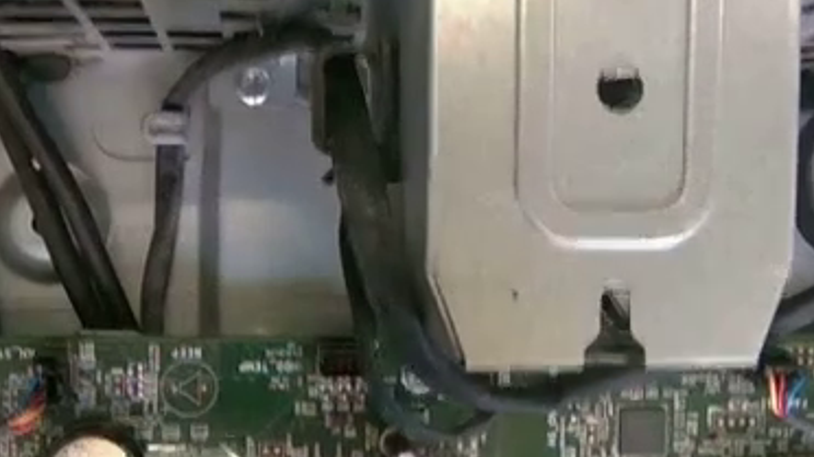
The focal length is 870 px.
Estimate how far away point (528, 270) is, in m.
0.11
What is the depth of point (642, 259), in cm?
11.0
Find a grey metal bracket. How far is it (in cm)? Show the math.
Position in the image: (607, 106)
Endpoints: (432, 34), (797, 34)
Span in pixels = 797 − 432 = 365 px
Physical span ≈ 4.8 cm
Distance = focal length × physical span ÷ span in pixels = 870 × 4.8 ÷ 365 = 11.4 cm
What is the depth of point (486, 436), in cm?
19.5
